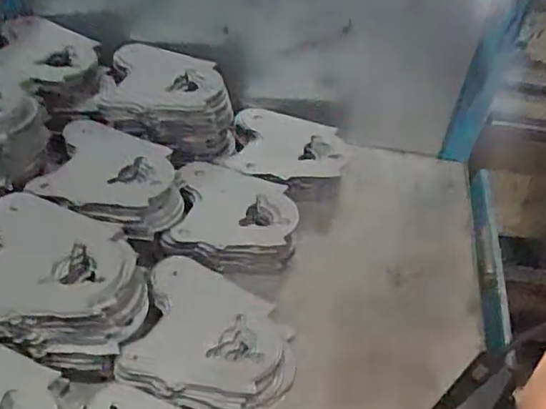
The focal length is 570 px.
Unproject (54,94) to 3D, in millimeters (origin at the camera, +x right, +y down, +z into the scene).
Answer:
(-254, -128, 663)

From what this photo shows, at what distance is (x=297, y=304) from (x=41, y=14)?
0.52 m

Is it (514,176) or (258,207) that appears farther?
(514,176)

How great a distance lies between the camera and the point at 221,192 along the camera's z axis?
66.9 cm

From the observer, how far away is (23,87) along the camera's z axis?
2.040ft

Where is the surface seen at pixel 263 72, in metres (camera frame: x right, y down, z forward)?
(-0.013, -0.183, 0.791)

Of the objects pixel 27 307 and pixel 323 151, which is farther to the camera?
pixel 323 151

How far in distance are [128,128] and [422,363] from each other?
425 mm

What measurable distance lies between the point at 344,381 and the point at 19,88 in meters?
0.46

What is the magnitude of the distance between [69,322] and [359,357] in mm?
280

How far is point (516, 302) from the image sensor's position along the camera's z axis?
3.996ft

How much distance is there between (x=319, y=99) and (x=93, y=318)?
0.48 meters

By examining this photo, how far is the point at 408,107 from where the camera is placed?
88.1cm

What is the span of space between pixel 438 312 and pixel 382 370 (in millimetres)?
103

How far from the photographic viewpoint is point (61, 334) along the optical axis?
498 mm

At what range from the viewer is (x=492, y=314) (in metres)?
0.64

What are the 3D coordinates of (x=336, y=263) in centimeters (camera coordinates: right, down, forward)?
(7.2, 6.7, 65.0)

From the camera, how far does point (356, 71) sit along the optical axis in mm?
802

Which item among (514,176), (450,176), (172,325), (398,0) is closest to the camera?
(172,325)

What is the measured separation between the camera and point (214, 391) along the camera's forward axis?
504 mm

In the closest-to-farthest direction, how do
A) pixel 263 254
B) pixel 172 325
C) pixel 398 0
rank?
pixel 172 325 < pixel 263 254 < pixel 398 0

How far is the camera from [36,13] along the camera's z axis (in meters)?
0.76

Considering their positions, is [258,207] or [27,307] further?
[258,207]
